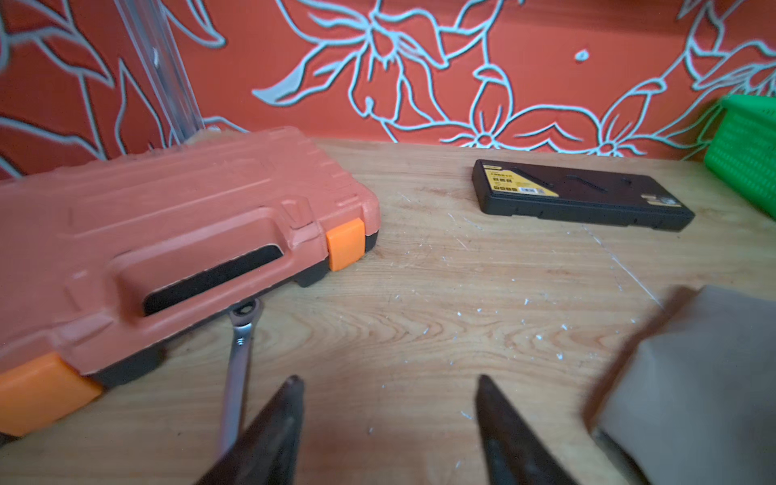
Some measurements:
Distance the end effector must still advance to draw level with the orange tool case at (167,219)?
Estimated 11.1 cm.
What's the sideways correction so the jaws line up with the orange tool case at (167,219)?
Just about 15.7 cm left.
